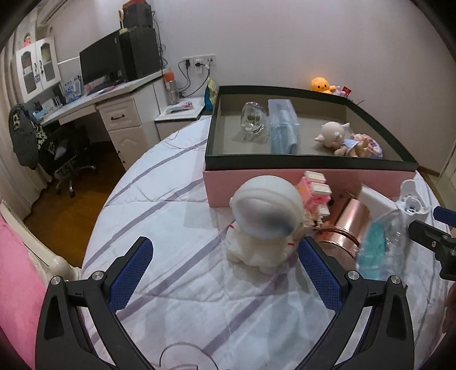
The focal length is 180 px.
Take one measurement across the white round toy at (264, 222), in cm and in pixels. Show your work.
True size ≈ 4.0 cm
Edge pixels: (233, 214), (294, 231)
Apparent size = √((294 − 233)² + (231 − 214)²) = 63 px
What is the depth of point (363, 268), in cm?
8.5
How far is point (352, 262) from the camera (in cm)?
9.1
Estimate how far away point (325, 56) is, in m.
0.854
